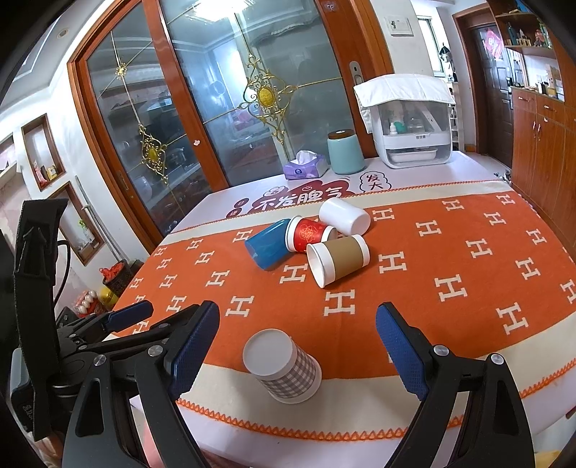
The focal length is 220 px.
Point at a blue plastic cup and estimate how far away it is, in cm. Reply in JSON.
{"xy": [266, 247], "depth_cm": 40.8}
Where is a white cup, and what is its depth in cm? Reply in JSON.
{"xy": [351, 220], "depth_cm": 39.7}
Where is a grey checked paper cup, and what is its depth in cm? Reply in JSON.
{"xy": [288, 372], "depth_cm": 18.8}
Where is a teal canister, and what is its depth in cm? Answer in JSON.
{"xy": [346, 158], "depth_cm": 65.5}
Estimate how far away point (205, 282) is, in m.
0.459
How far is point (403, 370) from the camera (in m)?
0.078
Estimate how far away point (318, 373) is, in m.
0.237
